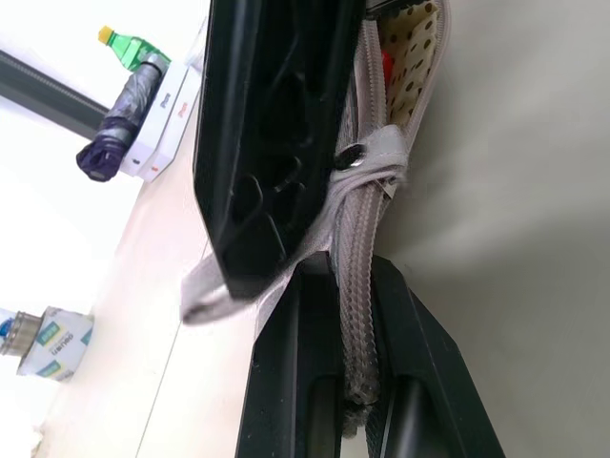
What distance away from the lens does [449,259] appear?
12.6cm

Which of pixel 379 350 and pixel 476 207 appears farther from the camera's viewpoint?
pixel 476 207

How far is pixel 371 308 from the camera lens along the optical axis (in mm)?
68

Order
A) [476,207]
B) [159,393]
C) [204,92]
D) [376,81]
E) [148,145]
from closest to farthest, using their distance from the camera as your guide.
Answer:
[204,92]
[376,81]
[476,207]
[159,393]
[148,145]

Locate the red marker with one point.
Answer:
(387, 63)

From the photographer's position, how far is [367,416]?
0.066m

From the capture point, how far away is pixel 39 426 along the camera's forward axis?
1.635ft

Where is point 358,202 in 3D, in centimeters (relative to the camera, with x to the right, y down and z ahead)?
(1.0, -0.5, 7.0)

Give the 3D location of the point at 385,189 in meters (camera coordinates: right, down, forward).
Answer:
(0.016, -0.008, 0.073)

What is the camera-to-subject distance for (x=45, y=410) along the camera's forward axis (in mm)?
520

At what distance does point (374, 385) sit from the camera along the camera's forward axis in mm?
62

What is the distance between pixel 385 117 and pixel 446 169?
0.219 ft

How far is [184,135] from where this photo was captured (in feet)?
1.885

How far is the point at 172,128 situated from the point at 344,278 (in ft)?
1.831

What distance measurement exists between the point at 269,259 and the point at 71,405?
51.6cm

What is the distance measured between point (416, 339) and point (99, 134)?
1.866 ft

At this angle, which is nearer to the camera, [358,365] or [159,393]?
[358,365]

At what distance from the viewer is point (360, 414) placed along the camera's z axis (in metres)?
0.066
